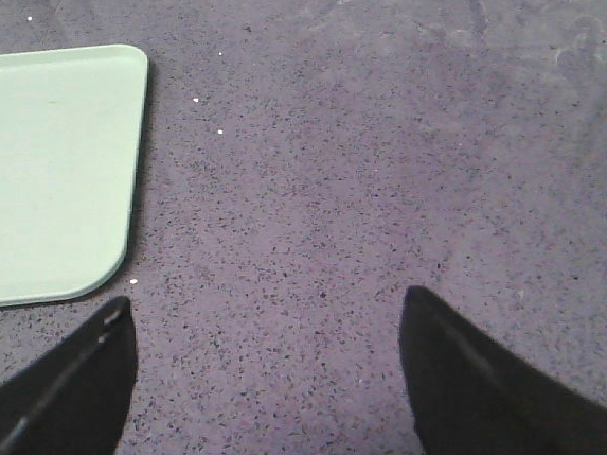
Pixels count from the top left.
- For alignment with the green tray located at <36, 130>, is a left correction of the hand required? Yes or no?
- yes
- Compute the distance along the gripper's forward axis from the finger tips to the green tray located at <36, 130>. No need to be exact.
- 12 inches
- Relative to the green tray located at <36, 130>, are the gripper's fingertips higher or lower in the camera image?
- lower
